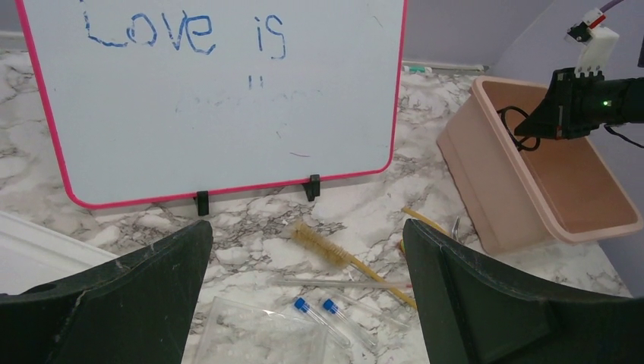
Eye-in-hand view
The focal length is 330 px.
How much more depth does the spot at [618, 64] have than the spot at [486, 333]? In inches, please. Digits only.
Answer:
22.1
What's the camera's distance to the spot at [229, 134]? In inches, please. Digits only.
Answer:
15.6
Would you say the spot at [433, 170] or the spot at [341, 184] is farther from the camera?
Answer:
spot at [433, 170]
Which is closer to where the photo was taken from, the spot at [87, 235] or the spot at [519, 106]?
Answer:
spot at [87, 235]
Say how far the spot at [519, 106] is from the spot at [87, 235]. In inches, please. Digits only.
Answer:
28.5
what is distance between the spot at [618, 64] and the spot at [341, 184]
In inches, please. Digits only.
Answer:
24.1
